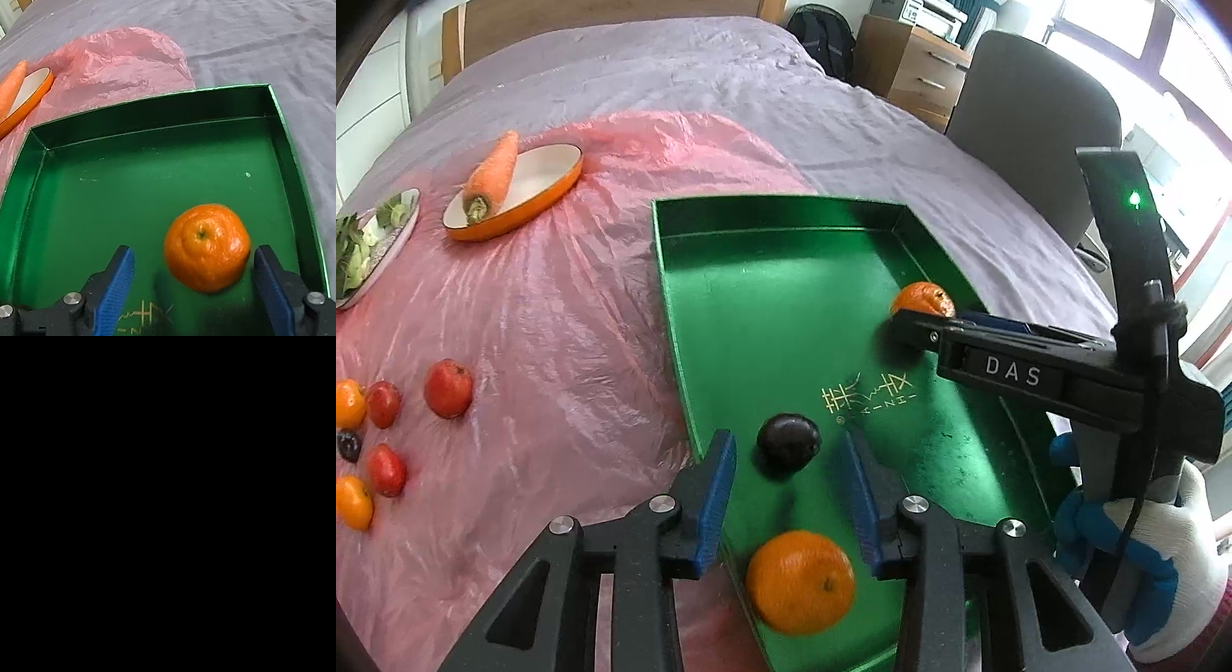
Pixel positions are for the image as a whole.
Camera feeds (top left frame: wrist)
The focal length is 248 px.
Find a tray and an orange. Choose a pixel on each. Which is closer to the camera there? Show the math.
Tray: at (145, 113), depth ≈ 18.9 cm
Orange: at (206, 252), depth ≈ 10.7 cm
Compare the depths: 10.7 < 18.9
Closer to the camera: orange
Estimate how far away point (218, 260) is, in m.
0.107
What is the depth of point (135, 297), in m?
0.134
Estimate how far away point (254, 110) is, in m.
0.185
